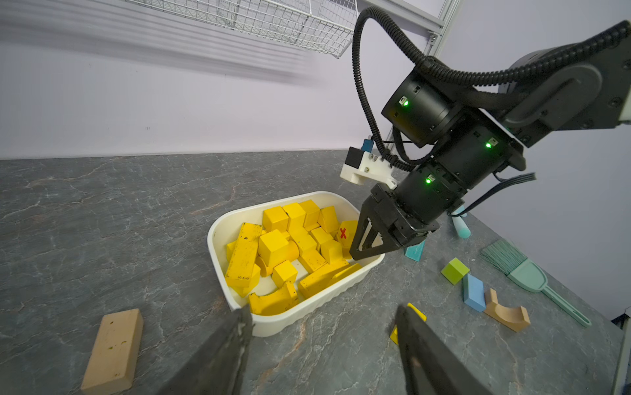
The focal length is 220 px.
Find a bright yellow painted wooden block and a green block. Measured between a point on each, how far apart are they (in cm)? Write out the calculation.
Bright yellow painted wooden block: pixel (274, 216), depth ~ 34.4 cm
Green block: pixel (454, 270), depth ~ 40.7 cm
Gap across the image ~ 33.3 cm
Depth gap = 40.7 - 34.4 = 6.3 cm
Total distance = sqrt(gap across the image**2 + depth gap**2) = sqrt(33.3**2 + 6.3**2) = 33.9 cm
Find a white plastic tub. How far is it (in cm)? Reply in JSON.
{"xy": [224, 229], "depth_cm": 31.4}
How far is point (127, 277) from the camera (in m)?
0.283
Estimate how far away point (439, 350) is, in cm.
6.8
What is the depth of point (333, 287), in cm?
26.8
